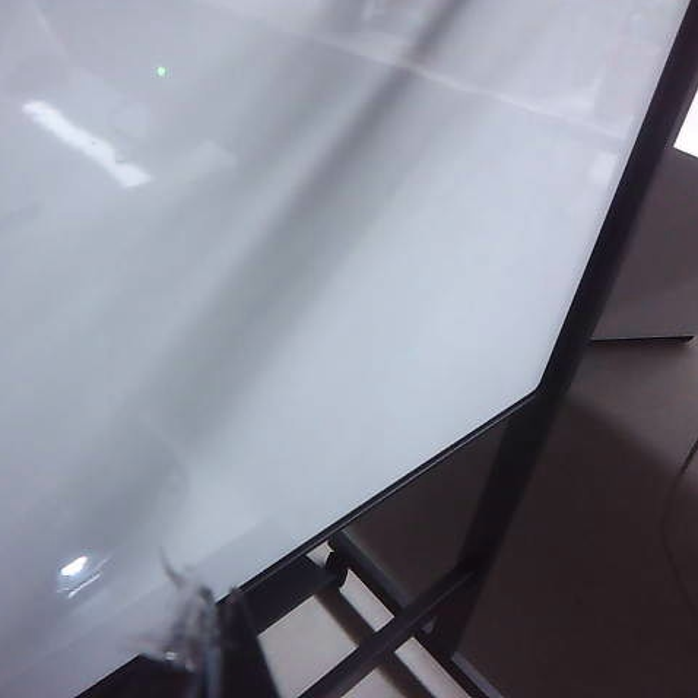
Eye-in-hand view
Prompt: How far ahead of your fingertips is the glossy whiteboard at (168, 270), counting only the way the gripper faces (inches)? Round it. Just the number.
Response: 9

Prompt: Tell me which way, left or right, the TCP should go for the glossy whiteboard at (168, 270).
Response: left

